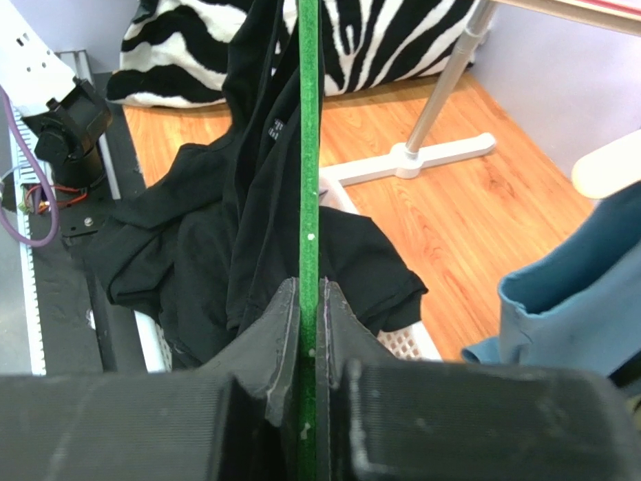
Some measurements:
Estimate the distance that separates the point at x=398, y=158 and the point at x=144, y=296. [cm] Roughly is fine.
47cm
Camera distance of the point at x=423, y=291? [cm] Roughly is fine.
49cm
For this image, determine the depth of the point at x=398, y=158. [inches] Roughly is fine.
29in
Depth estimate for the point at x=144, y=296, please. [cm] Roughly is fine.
41cm
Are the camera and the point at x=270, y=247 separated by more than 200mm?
Yes
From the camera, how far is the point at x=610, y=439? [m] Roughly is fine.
0.03m
